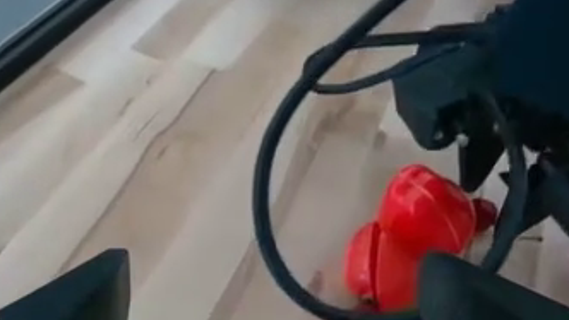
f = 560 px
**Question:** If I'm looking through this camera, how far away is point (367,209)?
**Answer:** 0.392 metres.

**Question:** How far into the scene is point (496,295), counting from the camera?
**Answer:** 0.087 metres.

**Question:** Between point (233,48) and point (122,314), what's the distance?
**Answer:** 0.416 metres.

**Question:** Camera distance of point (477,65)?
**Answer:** 0.287 metres.

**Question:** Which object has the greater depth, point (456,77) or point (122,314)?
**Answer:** Point (456,77).

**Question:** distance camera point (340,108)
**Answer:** 0.460 metres.

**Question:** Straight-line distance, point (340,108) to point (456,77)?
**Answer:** 0.174 metres.

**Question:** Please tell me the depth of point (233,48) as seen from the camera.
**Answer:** 0.493 metres.

